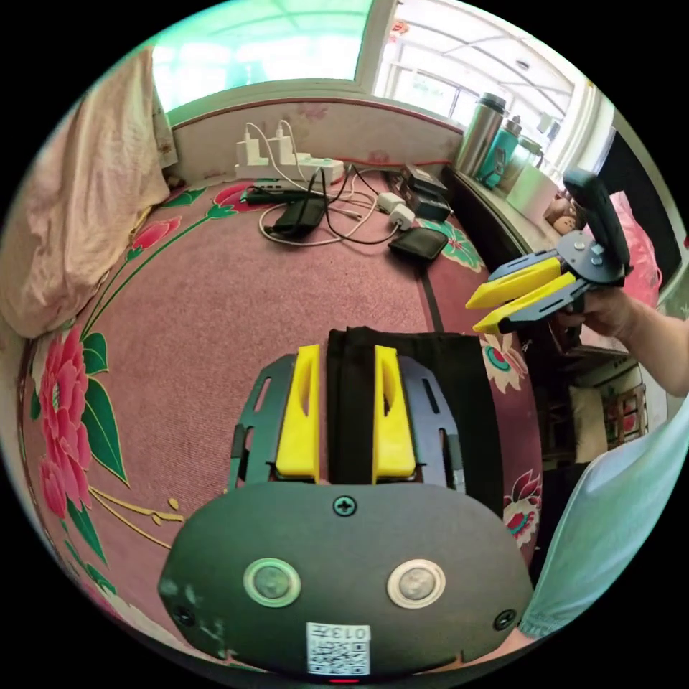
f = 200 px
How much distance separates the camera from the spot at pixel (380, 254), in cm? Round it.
27 cm.
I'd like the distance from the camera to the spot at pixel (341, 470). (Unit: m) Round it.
0.16 m.
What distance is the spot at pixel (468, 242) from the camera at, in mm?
352 mm.
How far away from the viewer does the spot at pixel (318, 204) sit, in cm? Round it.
26 cm.
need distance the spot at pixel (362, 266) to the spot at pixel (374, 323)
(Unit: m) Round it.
0.09 m.
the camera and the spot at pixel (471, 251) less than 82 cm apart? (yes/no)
Yes.
